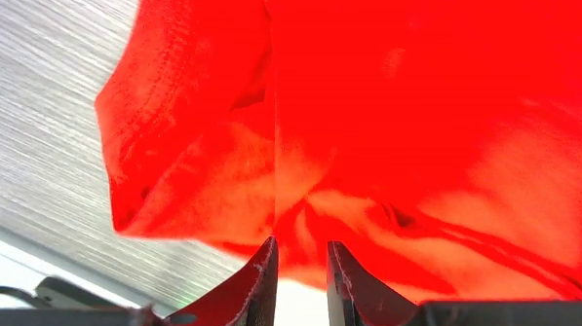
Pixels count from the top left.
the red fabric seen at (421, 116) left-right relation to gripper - right
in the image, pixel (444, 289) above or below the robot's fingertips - below
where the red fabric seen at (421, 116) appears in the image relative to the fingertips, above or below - above
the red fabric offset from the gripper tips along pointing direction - 4.1 cm
